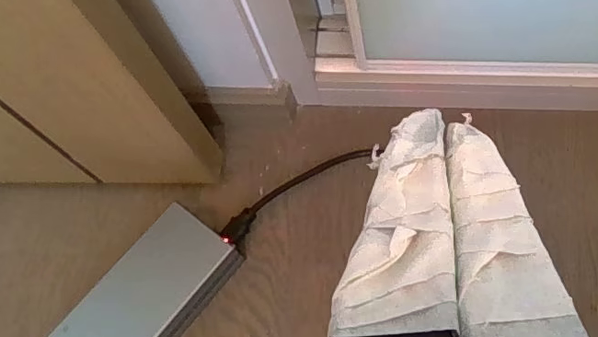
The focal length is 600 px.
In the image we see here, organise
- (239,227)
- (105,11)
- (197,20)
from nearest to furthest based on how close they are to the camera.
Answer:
1. (105,11)
2. (197,20)
3. (239,227)

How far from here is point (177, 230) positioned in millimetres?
734

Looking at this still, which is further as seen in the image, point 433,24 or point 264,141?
point 264,141

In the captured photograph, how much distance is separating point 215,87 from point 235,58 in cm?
7.5

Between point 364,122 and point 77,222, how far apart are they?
1.301 ft

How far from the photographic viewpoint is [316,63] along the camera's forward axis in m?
0.782

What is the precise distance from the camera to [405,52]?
729mm

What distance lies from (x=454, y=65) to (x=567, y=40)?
5.56 inches

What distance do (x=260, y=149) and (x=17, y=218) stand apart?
1.085ft

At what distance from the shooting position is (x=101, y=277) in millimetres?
783

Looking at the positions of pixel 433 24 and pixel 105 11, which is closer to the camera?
pixel 105 11

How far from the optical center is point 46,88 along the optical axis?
58.4 centimetres

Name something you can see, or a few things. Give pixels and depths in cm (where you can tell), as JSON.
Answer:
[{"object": "black cable", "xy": [299, 178]}, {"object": "flat grey metal box", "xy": [145, 302], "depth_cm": 70.4}]

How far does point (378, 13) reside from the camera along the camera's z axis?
65.9 centimetres

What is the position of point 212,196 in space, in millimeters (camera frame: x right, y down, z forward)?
(-109, 35, 800)

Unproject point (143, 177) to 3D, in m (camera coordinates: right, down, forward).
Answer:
(-0.187, 0.010, 0.771)

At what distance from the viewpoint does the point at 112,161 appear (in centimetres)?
73.3

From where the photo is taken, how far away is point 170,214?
73.7 cm
